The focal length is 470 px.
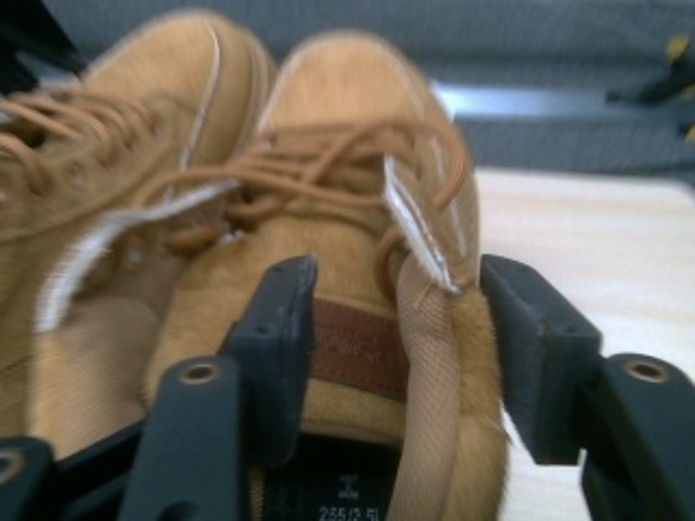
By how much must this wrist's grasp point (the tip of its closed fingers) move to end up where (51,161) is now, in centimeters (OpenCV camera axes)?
(-10.9, -4.0, 4.6)

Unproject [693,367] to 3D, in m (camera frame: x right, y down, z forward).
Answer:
(0.269, 0.084, 0.360)

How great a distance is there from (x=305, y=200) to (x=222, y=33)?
13.6 cm

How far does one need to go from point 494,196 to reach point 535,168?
0.743m

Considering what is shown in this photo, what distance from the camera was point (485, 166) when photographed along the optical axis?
1116 millimetres

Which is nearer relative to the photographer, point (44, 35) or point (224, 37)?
point (224, 37)

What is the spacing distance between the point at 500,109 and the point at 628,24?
43.3cm

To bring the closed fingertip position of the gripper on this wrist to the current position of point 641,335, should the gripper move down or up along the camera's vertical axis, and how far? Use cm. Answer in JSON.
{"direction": "down", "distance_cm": 5.4}

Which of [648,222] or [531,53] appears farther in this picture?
[531,53]

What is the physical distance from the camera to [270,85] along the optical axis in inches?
9.97

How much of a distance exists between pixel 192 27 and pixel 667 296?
399 mm

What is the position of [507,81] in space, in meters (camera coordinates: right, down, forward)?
(0.413, -0.464, 1.213)

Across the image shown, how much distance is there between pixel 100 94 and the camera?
0.687ft

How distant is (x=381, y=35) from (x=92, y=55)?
3.042ft

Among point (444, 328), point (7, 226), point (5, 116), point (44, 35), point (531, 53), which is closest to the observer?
point (444, 328)

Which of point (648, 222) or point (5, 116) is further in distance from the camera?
point (648, 222)

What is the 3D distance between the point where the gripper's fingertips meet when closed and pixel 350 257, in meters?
0.037

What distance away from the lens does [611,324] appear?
1.249 feet

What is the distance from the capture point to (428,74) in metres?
1.263

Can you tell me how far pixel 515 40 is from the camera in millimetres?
1260

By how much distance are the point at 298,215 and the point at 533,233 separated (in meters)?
0.318

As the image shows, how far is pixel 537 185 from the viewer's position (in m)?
0.435

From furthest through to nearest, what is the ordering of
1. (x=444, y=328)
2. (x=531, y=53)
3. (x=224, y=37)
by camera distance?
(x=531, y=53) → (x=224, y=37) → (x=444, y=328)

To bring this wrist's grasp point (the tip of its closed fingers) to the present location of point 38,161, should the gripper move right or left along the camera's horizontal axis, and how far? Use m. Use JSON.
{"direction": "left", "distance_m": 0.107}

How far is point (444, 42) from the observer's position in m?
1.299

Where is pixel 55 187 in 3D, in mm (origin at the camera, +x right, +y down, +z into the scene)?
(-96, -24, 156)

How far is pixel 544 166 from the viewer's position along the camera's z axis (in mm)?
1094
